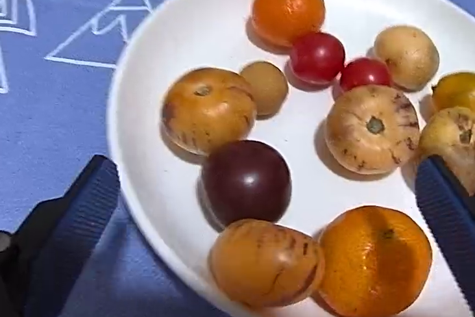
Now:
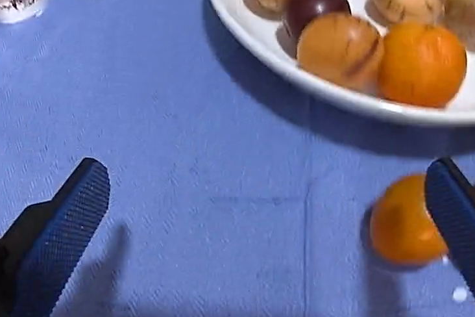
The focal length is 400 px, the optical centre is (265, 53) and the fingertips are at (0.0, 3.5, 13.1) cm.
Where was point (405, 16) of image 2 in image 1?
[363, 169]
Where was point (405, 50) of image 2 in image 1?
[352, 269]
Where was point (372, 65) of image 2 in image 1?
[308, 293]
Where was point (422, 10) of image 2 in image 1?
[386, 163]
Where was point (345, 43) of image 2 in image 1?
[273, 274]
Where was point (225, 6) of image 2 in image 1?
[124, 157]
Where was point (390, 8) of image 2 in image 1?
[346, 157]
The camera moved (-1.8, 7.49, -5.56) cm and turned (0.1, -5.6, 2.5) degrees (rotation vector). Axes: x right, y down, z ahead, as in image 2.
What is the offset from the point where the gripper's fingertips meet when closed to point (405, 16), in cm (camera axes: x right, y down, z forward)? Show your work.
In image 1: (363, 169)
Lens distortion: small
Corrected for the turn = (363, 169) rotated by (-0.1, 5.6, -2.5) degrees = (411, 168)
Disparity in y = 168 − 16 = 152 px
Pixels from centre = 168 − 53 = 115 px
Depth = (focal length × move down − pixels from centre × move ahead) / disparity = (400 × 7.49 − 115 × (-5.56)) / 152 = (2996 − (-639.4)) / 152 = 3635.4 / 152 = 23.9 cm
Right of the camera ≈ 8.7 cm
Down from the camera ≈ -2.3 cm
From the fingertips = (right, down, depth) − fingertips = (8.7, -2.3, 23.9) − (0.0, 3.5, 13.1) = (8.7, -5.8, 10.8) cm
Between the fingers? no
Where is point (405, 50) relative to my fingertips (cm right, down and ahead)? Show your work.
In image 1: (352, 269)
Lens distortion: too large to triangulate
Estimated depth ≈ 17.5 cm
Right of the camera ≈ 6.4 cm
Down from the camera ≈ -0.1 cm
From the fingertips = (right, down, depth) − fingertips = (6.4, -0.1, 17.5) − (0.0, 3.5, 13.1) = (6.4, -3.6, 4.4) cm
Between the fingers? no
